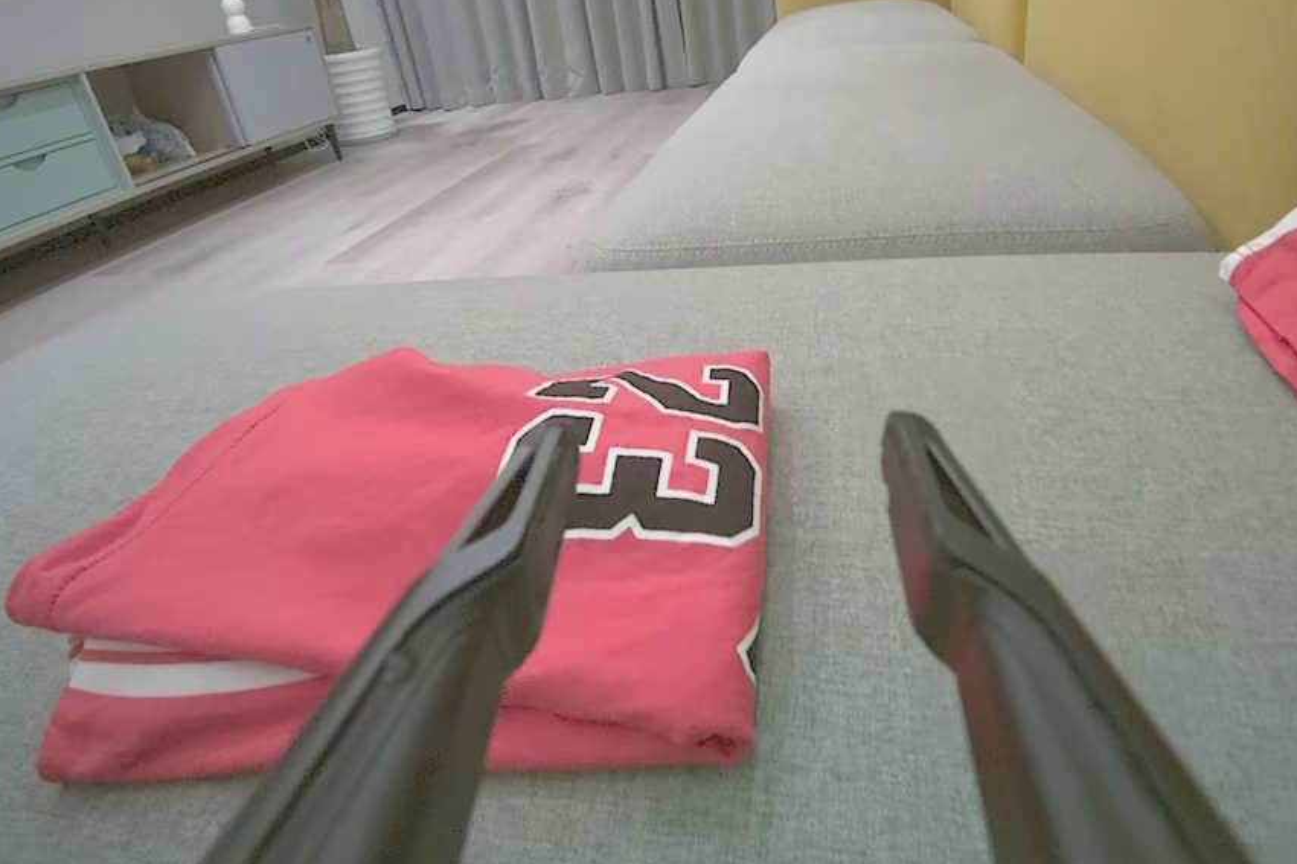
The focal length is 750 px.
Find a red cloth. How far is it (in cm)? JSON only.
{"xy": [220, 593], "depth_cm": 21.9}
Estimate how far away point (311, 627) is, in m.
0.210
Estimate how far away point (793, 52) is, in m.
1.470
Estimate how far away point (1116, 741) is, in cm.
6.0
